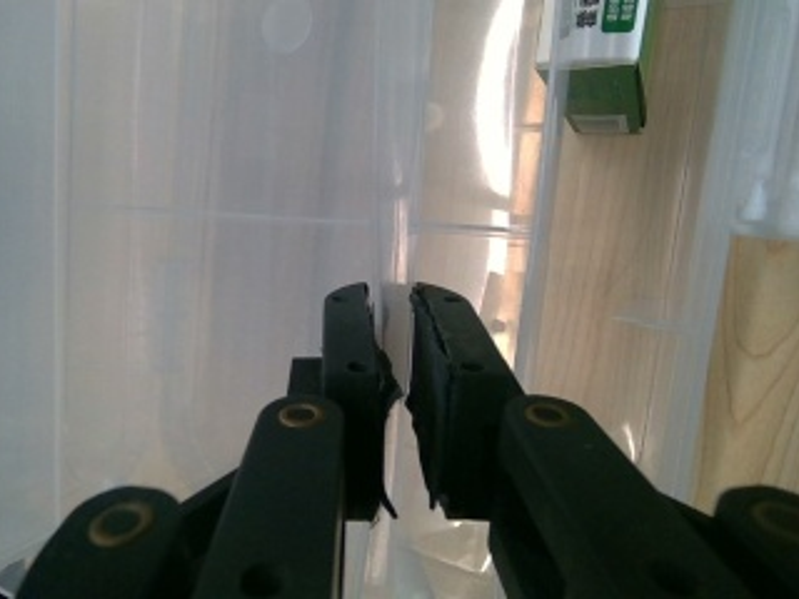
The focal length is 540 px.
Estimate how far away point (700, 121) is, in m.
0.218
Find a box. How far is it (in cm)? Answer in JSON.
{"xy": [605, 28], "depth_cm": 14.9}
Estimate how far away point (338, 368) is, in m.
0.079
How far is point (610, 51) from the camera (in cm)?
14.9
